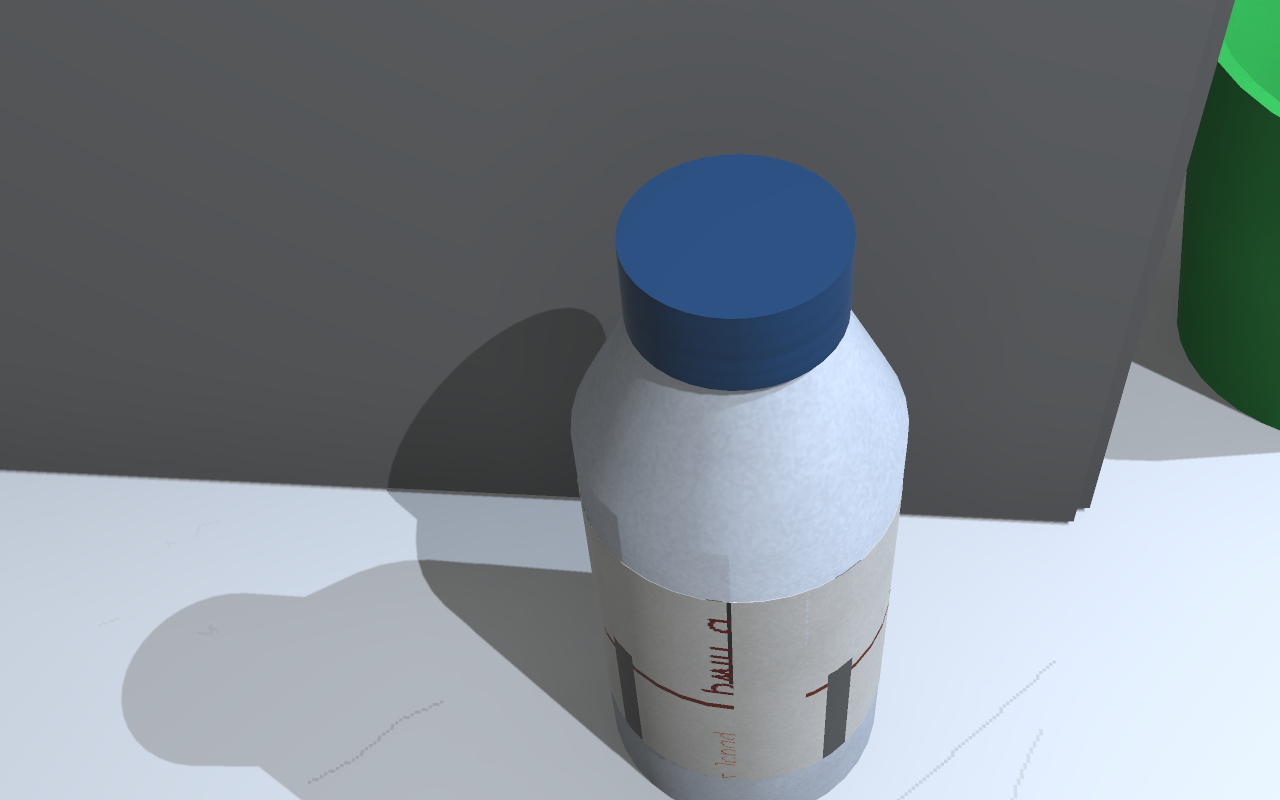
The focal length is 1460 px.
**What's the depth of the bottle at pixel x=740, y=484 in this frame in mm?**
189 millimetres

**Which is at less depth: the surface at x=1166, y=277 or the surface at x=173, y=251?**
The surface at x=173, y=251

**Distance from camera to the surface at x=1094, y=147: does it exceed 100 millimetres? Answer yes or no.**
Yes

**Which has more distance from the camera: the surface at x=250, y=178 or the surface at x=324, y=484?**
The surface at x=324, y=484

